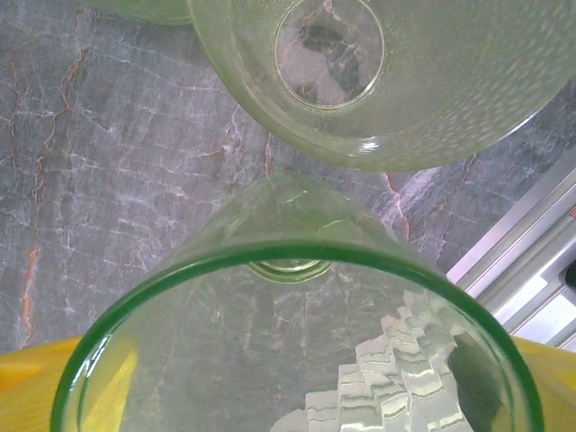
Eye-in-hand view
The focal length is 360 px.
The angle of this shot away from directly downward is 16°.
